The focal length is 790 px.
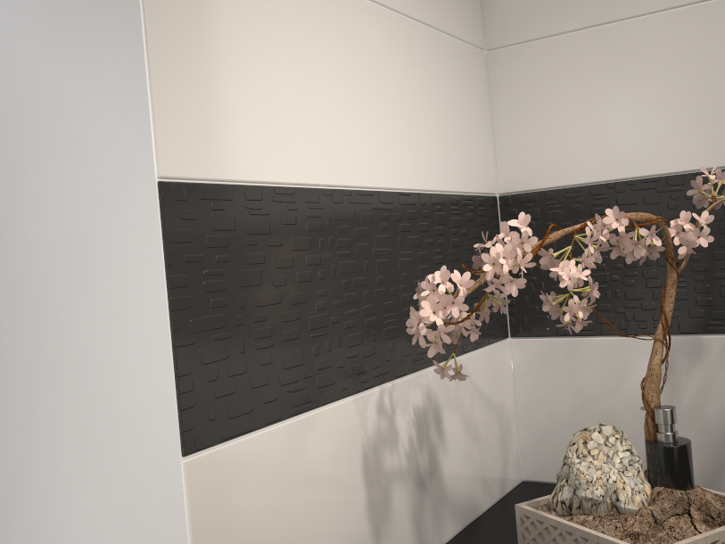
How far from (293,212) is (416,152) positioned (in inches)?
14.0

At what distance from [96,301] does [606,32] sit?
3.39ft

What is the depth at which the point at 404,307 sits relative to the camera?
119 centimetres

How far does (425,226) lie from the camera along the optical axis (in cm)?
127

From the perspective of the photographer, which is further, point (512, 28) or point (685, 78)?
point (512, 28)

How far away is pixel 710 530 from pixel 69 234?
89cm

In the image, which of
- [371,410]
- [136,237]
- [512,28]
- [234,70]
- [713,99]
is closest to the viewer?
[136,237]

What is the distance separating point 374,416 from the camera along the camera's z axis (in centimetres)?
110

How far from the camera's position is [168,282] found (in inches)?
30.8

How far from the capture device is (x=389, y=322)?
1150 mm

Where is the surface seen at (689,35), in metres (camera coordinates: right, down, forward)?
(0.55, -0.40, 1.35)

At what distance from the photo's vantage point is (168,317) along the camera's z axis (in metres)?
0.78

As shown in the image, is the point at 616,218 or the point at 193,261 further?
the point at 616,218

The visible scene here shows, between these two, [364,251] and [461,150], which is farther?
[461,150]

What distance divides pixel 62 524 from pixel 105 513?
8 cm

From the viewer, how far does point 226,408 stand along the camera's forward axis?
0.84 m

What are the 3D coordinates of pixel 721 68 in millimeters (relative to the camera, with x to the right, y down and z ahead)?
(596, -338, 1325)

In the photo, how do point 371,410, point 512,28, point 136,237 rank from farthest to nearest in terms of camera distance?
point 512,28, point 371,410, point 136,237

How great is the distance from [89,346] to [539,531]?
71 cm

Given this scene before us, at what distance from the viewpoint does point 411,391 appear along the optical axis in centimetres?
120

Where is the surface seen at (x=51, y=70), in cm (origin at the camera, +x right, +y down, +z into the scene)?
(-34, -22, 85)

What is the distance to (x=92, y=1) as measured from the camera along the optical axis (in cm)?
81

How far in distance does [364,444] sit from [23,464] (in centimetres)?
43
